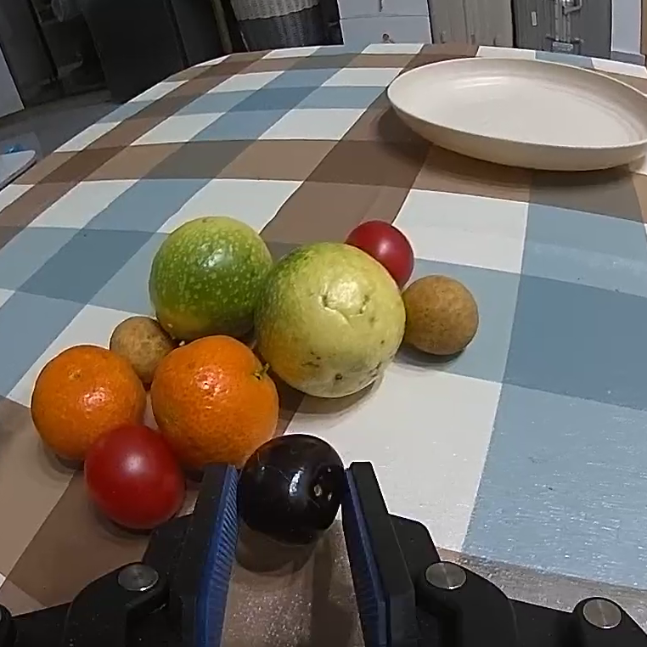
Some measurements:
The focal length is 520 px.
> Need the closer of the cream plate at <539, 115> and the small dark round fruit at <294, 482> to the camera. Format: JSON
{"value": "small dark round fruit"}
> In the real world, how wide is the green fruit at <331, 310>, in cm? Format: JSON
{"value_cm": 4.4}
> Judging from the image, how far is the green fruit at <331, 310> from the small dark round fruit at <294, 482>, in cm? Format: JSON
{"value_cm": 5.3}
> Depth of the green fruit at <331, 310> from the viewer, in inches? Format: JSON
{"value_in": 5.8}
